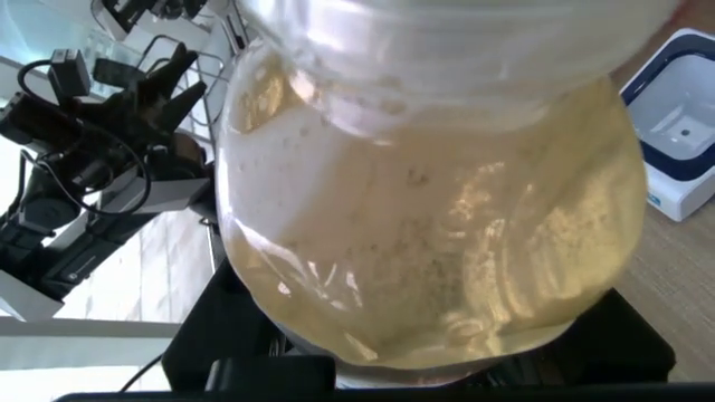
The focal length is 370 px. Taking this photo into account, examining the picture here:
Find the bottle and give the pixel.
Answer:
(435,223)

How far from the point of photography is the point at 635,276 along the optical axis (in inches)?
12.18

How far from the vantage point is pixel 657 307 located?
29.4 cm

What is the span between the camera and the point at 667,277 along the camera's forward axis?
0.967ft

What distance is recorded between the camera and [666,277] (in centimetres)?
29.5

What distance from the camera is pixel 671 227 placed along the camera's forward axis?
0.989 feet

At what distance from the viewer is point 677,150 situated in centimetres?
26.7

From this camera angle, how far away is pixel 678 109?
271 mm
